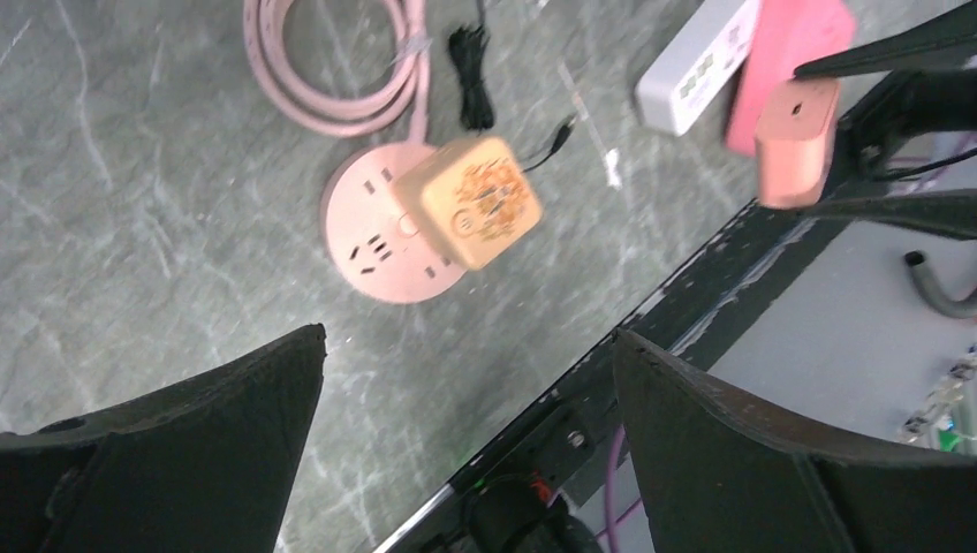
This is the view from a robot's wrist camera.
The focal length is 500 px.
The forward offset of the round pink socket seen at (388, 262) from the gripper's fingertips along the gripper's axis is 12.3 cm.
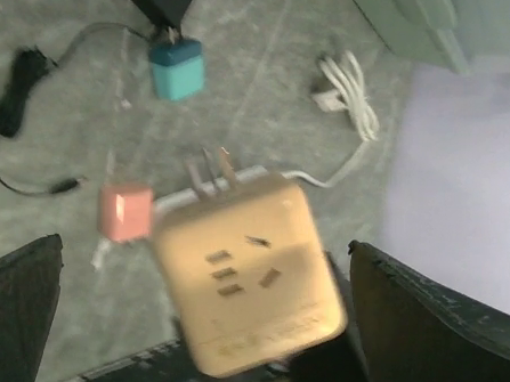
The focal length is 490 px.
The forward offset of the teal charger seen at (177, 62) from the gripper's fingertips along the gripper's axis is 26.2 cm.
